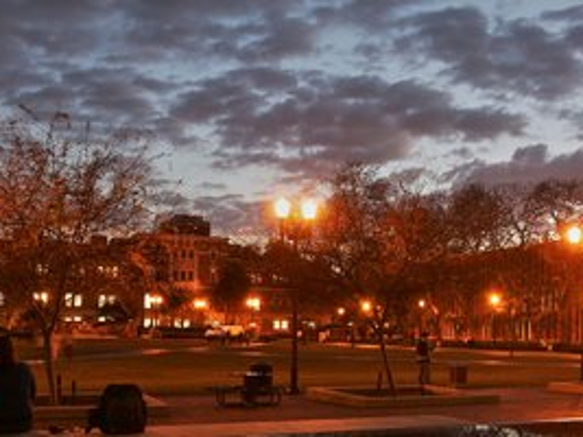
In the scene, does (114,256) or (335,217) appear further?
(335,217)

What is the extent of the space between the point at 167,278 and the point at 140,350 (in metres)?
43.1

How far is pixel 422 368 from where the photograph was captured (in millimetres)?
32699

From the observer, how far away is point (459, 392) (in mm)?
27848

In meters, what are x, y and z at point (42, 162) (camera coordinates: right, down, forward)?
(-4.85, -1.09, 25.29)

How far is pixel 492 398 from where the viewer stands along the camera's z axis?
27.6 metres

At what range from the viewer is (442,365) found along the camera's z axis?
51.5 meters

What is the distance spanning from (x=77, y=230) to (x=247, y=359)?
115ft

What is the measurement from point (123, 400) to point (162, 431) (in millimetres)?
1389

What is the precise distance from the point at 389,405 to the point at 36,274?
7584mm

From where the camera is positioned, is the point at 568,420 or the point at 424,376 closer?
the point at 568,420

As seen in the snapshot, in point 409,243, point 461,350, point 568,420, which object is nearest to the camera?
point 568,420

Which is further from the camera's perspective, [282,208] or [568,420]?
[282,208]

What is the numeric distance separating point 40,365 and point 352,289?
2373 cm

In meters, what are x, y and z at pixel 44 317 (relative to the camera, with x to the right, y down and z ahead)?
(-4.75, 1.92, 24.96)

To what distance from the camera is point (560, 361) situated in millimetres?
58312

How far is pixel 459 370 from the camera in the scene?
109ft

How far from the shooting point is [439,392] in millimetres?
28403

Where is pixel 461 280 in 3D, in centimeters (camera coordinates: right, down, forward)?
(962, 352, 7078)

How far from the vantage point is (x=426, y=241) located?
2946cm

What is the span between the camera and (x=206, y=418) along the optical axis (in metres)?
24.4

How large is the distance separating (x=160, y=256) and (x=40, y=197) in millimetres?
3219

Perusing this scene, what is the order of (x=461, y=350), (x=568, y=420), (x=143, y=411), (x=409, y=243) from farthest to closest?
(x=461, y=350), (x=409, y=243), (x=568, y=420), (x=143, y=411)
